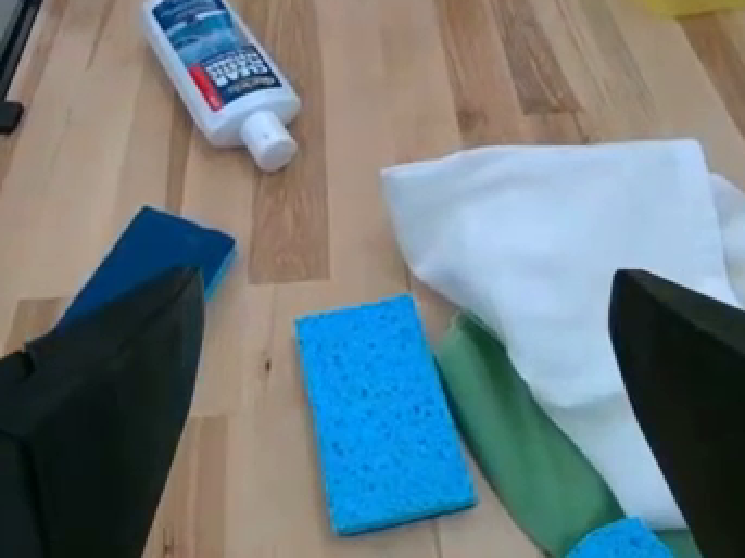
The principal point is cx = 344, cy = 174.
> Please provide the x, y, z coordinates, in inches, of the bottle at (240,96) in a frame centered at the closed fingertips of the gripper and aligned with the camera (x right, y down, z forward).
(-3.0, -2.7, 13.4)
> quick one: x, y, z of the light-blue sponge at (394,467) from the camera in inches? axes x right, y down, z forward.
(0.9, 5.1, 12.3)
